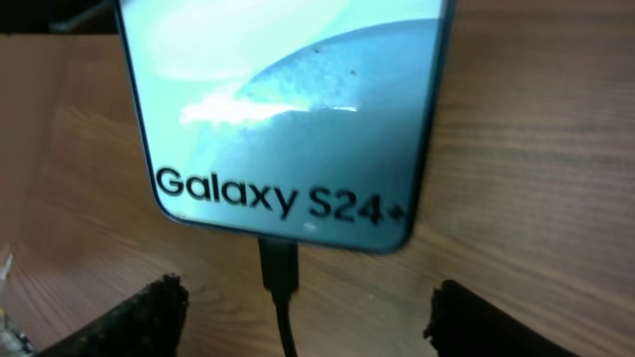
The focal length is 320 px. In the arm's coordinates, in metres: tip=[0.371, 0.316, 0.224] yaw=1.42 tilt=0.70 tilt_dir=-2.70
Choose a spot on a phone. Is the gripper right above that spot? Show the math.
Phone: at (285, 85)
Spot straight below the gripper: (419, 244)
Offset right in the image ≈ 0.007 m (as if seen from straight overhead; perspective puts the point's pixel left of the landing spot)
Offset up in the image ≈ 0.051 m
Image right, in the arm's axes = (cos(yaw), sin(yaw)) = (cos(1.42), sin(1.42)) = (0.150, 0.989)
Image up, in the arm's axes = (-sin(yaw), cos(yaw)) = (-0.989, 0.150)
Move = offset right × image right + offset up × image up = 0.007 × (0.150, 0.989) + 0.051 × (-0.989, 0.150) = (-0.049, 0.015) m
Goal = tip + move = (0.371, 0.316) + (-0.049, 0.015) = (0.322, 0.331) m
Length of the move = √((-0.049)² + 0.015²) = 0.051 m
Lined up (within 0.02 m)? 0.051 ≥ 0.02, so no
